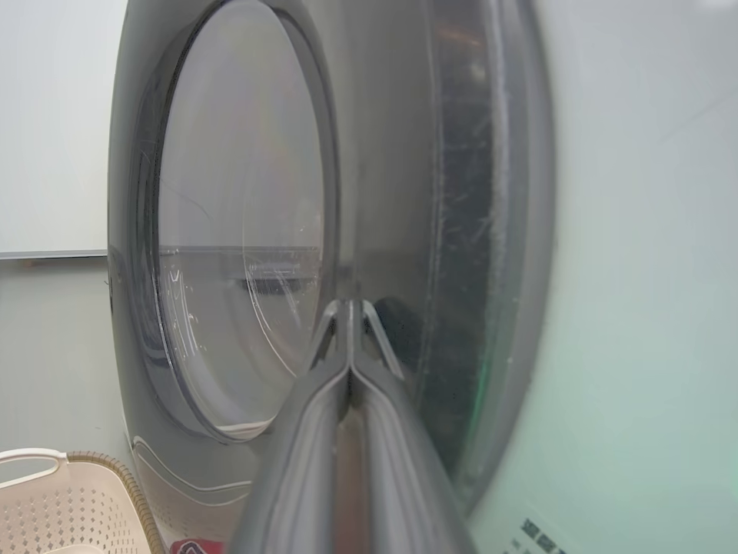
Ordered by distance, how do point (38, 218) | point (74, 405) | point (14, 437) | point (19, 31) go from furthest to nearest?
point (38, 218) → point (19, 31) → point (74, 405) → point (14, 437)

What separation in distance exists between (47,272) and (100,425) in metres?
0.550

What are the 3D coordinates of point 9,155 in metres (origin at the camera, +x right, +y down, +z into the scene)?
(-0.757, -0.260, 0.739)

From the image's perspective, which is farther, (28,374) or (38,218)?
(38,218)

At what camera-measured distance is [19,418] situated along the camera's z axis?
21.28 inches

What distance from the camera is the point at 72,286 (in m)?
0.930

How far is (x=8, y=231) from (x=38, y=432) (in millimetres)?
513

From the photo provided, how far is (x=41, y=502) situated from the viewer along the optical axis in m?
0.325

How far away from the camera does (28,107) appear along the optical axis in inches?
29.22

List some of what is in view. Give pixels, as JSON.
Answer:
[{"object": "door", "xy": [244, 231]}]

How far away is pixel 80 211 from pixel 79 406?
0.510m

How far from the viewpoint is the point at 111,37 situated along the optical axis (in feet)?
2.704

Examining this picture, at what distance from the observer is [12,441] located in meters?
0.497

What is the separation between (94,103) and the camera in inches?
32.68

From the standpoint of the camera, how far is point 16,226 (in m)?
0.782

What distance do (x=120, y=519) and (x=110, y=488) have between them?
3.2 cm

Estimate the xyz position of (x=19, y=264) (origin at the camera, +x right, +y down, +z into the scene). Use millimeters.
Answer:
(-848, -34, 841)

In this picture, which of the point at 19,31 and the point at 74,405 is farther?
the point at 19,31
